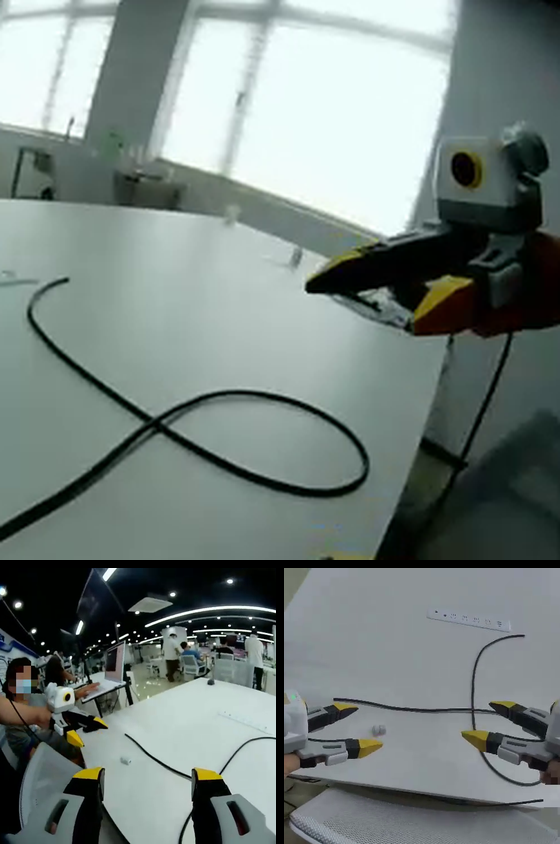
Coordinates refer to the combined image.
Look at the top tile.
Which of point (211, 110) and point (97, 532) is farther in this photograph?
point (211, 110)

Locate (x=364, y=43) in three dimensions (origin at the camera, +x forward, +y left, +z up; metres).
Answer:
(2.614, -0.596, 1.418)

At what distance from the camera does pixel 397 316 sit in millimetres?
1392

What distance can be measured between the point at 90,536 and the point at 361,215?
2586 millimetres

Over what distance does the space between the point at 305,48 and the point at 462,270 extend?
2871 millimetres

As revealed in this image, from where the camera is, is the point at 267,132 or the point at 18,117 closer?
the point at 267,132

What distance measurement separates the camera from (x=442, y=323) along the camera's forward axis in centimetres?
26.6

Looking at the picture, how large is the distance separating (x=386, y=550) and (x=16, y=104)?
15.415ft

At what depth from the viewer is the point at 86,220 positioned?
1219mm

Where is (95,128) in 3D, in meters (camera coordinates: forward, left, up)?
(3.374, 1.356, 1.221)

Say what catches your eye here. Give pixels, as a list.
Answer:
- cable [151, 429]

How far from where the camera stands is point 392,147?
2606mm

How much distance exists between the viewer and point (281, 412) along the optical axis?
20.87 inches

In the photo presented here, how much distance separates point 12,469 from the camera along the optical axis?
0.27 m

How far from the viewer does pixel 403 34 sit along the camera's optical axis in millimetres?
2510

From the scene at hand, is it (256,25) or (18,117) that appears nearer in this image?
(256,25)

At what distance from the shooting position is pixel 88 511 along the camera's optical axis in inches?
10.60

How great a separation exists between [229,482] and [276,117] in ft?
9.09
